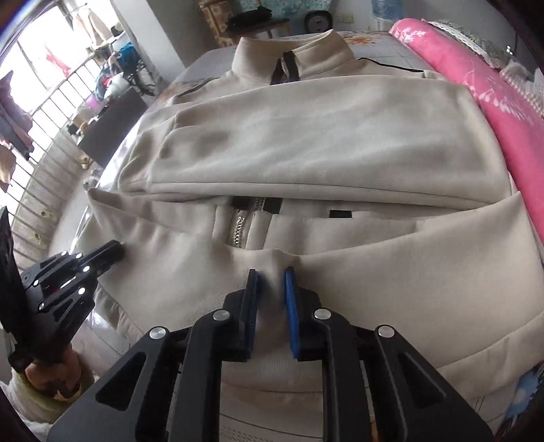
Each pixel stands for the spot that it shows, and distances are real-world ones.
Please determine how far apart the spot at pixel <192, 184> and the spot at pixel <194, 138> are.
70 mm

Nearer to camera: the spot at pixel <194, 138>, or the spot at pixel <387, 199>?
the spot at pixel <387, 199>

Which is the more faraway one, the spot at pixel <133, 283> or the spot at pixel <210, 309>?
the spot at pixel <133, 283>

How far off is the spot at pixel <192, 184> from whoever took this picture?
167 mm

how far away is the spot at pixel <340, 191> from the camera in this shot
132 mm

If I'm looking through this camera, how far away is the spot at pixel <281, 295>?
114 mm

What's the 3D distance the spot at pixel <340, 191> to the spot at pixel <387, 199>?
33 mm

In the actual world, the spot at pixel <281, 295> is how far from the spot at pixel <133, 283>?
135 mm

